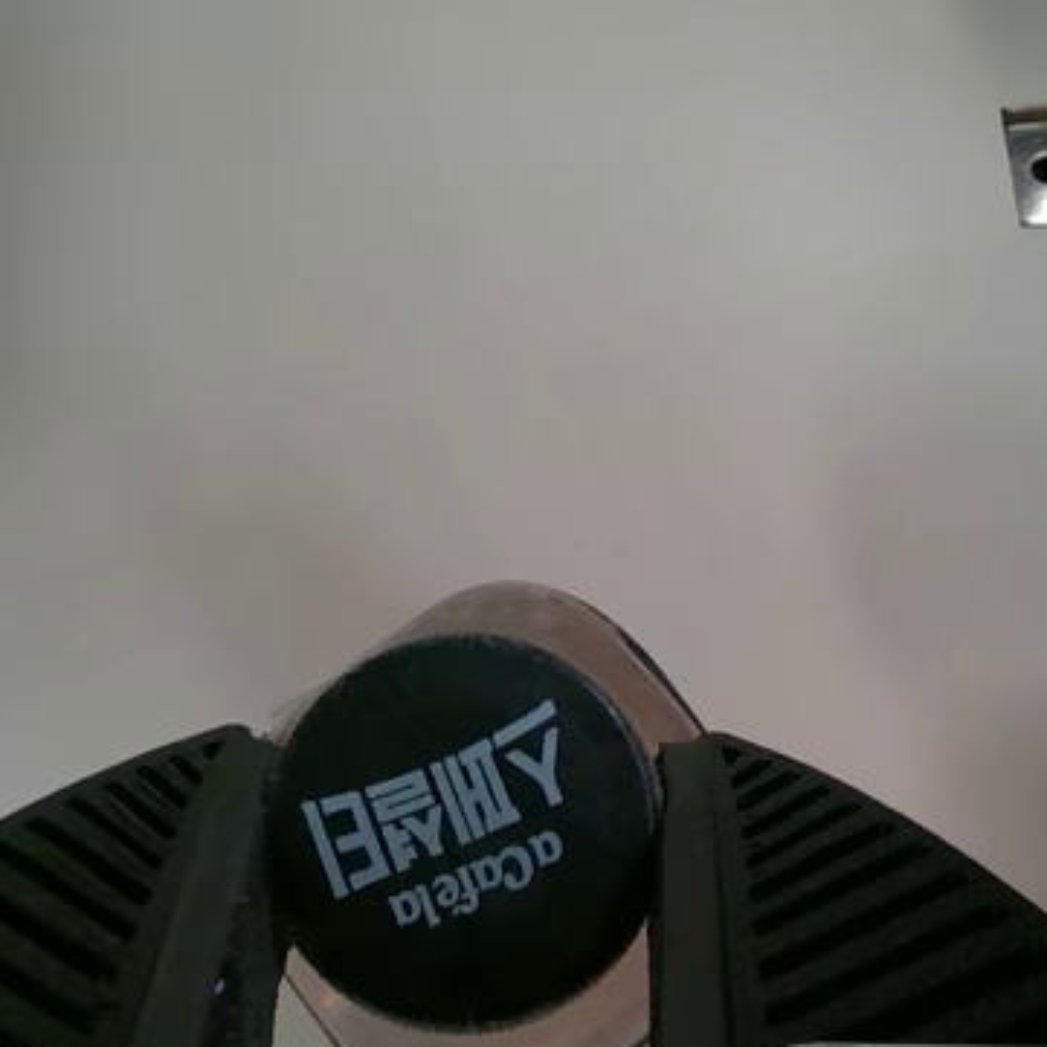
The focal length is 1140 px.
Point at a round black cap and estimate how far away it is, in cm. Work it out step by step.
Position in the image: (465, 790)
Edge pixels: (444, 1028), (479, 636)
Span in pixels = √((479 − 444)² + (1028 − 636)²) = 394 px
Real span ≈ 3.9 cm
Distance = focal length × real span ÷ span in pixels = 1140 × 3.9 ÷ 394 = 11.3 cm
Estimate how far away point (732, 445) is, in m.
0.301
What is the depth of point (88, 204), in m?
0.330
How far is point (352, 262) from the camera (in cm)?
32.0
